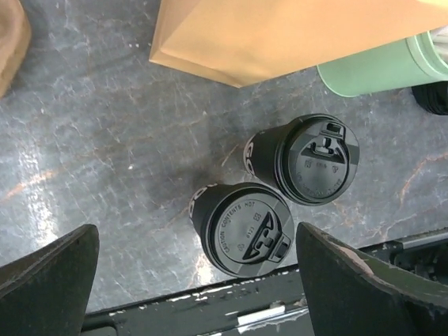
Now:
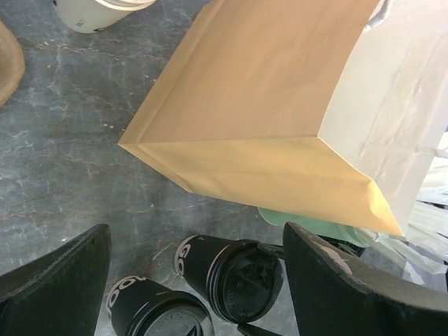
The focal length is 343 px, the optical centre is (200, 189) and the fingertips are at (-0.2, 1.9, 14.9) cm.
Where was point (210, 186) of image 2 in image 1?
[249, 68]
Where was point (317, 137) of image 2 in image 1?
out of view
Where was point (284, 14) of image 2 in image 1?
out of view
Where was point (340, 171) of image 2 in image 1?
out of view
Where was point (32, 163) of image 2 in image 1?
[77, 105]
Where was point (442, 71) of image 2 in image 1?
out of view
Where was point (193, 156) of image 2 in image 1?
[211, 36]
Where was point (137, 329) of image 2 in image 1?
[209, 226]
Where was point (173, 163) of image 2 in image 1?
[201, 55]
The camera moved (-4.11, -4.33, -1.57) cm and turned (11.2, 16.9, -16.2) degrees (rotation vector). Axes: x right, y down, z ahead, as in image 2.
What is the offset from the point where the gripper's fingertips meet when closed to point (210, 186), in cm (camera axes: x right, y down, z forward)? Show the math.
Match in image 1: (249, 68)
Lens distortion: small
With the camera's turn undone = (249, 68) rotated by (-11.2, -16.9, 16.2) degrees = (169, 143)
Disparity in y = 143 - 186 = -43 px
Pixels from centre = 143 - 189 = -46 px
Depth = (focal length * move down - pixels from centre * move ahead) / disparity = (343 * (-4.33) - (-46) * (-1.57)) / (-43) = (-1485.19 - 72.22) / (-43) = -1557.41 / (-43) = 36.2 cm
Right of the camera = (x - centre x) * depth / focal length = (210 - 200) * 36.2 / 343 = 1.1 cm
Down from the camera = (y - centre y) * depth / focal length = (186 - 189) * 36.2 / 343 = -0.3 cm
Offset = (right, down, depth) - fingertips = (1.1, -0.3, 36.2) - (-0.2, 1.9, 14.9) = (1.3, -2.2, 21.3) cm
Between the fingers? no
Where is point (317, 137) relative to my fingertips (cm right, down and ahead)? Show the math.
Match in image 1: out of view, so can't triangulate
Estimated depth ~ 16.2 cm
Right of the camera = (x - centre x) * depth / focal length = (317 - 200) * 16.2 / 343 = 5.5 cm
Down from the camera = (y - centre y) * depth / focal length = (137 - 189) * 16.2 / 343 = -2.5 cm
Offset = (right, down, depth) - fingertips = (5.5, -2.5, 16.2) - (-0.2, 1.9, 14.9) = (5.7, -4.4, 1.3) cm
Between the fingers? no
